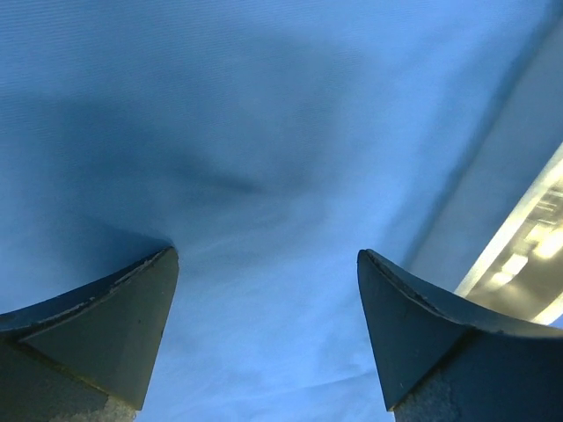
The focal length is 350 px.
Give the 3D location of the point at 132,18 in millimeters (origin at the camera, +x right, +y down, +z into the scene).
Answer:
(-40, -54, 94)

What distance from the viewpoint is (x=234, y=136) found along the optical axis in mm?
126

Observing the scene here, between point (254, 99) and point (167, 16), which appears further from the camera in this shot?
point (254, 99)

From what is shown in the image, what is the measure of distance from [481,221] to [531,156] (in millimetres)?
39

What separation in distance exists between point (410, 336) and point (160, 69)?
0.341ft

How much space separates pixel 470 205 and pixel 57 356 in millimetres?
190

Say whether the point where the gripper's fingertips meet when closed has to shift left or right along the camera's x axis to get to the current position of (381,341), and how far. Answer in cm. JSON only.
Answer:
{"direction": "right", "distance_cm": 3.9}

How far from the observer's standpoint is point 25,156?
0.336 ft

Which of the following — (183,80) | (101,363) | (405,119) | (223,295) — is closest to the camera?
(101,363)

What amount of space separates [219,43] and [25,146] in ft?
0.21

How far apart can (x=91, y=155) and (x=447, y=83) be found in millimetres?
147

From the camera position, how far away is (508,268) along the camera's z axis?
0.931ft

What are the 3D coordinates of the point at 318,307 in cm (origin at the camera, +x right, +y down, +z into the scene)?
(2.5, 5.8, 21.9)

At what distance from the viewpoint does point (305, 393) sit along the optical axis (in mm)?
292

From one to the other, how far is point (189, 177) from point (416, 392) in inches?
3.91

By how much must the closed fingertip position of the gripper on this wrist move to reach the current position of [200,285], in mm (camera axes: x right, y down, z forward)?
(-33, 16, 15)

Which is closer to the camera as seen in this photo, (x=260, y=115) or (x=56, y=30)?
(x=56, y=30)

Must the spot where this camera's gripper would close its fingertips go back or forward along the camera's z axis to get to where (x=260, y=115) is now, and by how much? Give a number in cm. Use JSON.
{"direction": "back", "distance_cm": 2.4}

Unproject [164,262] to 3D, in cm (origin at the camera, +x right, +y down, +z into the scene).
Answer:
(-4.4, 1.8, 13.2)

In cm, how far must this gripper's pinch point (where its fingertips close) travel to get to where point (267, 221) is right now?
1.6

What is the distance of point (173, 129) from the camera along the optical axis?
0.380 feet

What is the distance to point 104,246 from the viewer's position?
0.13 metres

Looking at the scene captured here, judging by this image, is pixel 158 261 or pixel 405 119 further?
pixel 405 119

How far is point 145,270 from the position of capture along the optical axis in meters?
0.12

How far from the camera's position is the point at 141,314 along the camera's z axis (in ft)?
0.36

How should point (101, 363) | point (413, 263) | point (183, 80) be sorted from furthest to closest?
point (413, 263)
point (183, 80)
point (101, 363)

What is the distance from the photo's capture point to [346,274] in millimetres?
209
